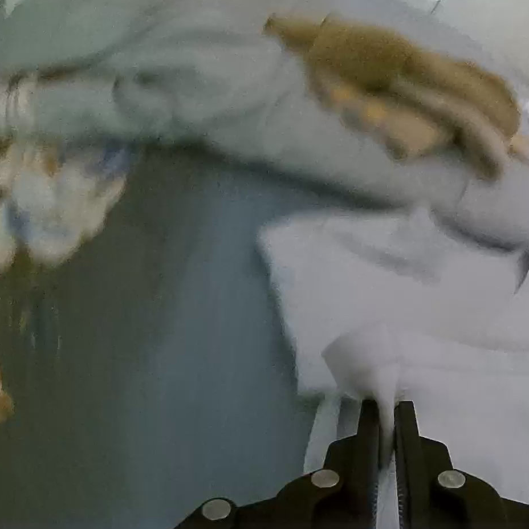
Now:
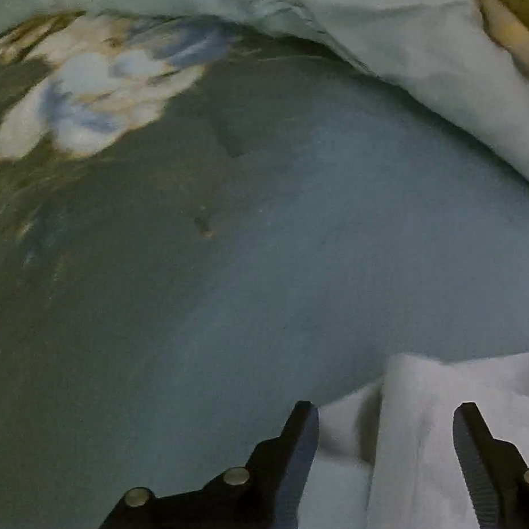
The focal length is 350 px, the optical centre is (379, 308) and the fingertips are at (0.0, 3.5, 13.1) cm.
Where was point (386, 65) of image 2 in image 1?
[249, 152]
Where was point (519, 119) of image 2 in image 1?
[354, 161]
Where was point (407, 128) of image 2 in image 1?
[276, 193]
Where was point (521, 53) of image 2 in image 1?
[346, 109]
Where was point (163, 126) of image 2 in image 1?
[109, 232]
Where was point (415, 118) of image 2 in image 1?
[279, 185]
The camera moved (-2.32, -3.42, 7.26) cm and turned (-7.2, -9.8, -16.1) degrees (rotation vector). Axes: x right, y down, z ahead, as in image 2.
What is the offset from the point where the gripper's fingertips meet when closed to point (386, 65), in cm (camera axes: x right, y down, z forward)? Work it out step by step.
Match in image 1: (249, 152)
Lens distortion: too large to triangulate
Depth by eye: about 16.6 cm
Right of the camera: about 0.4 cm
Down from the camera: about -14.1 cm
Offset = (right, down, depth) - fingertips = (0.4, -14.1, 16.6) - (0.0, 3.5, 13.1) = (0.4, -17.6, 3.5) cm
Between the fingers? no
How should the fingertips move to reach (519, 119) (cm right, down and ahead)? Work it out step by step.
Match in image 1: (354, 161)
Lens distortion: too large to triangulate
Depth by eye: about 18.0 cm
Right of the camera: about 8.6 cm
Down from the camera: about -11.7 cm
Offset = (right, down, depth) - fingertips = (8.6, -11.7, 18.0) - (0.0, 3.5, 13.1) = (8.6, -15.2, 4.9) cm
Between the fingers? no
